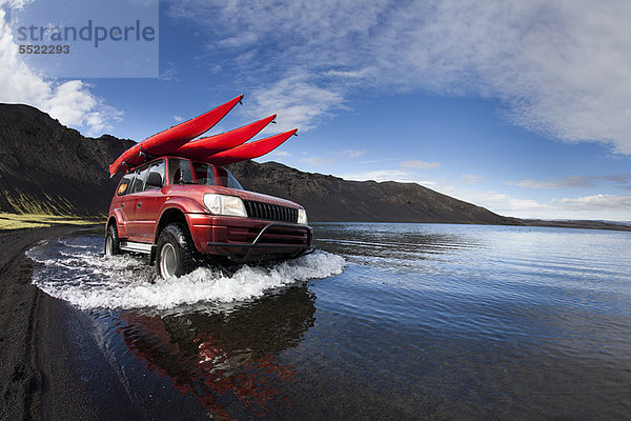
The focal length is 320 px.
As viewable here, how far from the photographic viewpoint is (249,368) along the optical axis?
2.36m

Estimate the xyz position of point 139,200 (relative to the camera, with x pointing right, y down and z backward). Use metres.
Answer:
(-3.60, -0.20, -6.45)

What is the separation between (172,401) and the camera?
1884 millimetres

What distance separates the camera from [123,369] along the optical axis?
2297mm

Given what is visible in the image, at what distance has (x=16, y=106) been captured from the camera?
71.8 metres

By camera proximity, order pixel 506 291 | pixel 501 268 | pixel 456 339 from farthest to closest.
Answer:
pixel 501 268 > pixel 506 291 > pixel 456 339

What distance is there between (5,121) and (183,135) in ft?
293

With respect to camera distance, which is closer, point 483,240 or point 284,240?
point 284,240

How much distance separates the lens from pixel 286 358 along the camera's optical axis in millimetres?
2570

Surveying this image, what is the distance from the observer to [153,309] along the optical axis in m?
3.84

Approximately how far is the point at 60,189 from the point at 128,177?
7726 cm

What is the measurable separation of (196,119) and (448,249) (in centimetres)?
1344

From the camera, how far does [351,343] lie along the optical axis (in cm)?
294

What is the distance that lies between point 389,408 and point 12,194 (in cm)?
7383

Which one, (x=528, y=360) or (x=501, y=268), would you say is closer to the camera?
(x=528, y=360)

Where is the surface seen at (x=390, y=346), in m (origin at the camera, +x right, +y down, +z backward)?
(0.69, 1.25, -2.89)

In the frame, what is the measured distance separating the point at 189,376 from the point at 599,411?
8.68ft

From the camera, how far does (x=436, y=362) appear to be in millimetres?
2578

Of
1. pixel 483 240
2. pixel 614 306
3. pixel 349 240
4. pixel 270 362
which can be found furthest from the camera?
pixel 483 240

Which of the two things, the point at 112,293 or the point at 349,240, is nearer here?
the point at 112,293

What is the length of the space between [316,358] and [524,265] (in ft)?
34.9

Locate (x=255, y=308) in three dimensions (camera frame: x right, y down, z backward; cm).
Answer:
(-77, 125, -402)

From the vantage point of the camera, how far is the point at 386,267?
27.5ft
